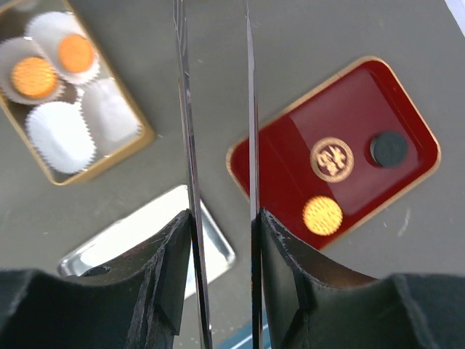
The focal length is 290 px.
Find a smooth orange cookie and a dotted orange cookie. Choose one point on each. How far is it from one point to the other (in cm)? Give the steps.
Smooth orange cookie: at (76, 54), depth ≈ 33.6 cm
Dotted orange cookie: at (322, 211), depth ≈ 35.4 cm
Gap in the image plane ≈ 35.2 cm
Depth gap = 35.4 - 33.6 = 1.8 cm
Distance = √(gap in the image plane² + depth gap²) = √(35.2² + 1.8²) = 35.2 cm
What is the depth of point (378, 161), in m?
0.36
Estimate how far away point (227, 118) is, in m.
0.36
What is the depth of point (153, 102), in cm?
35.4
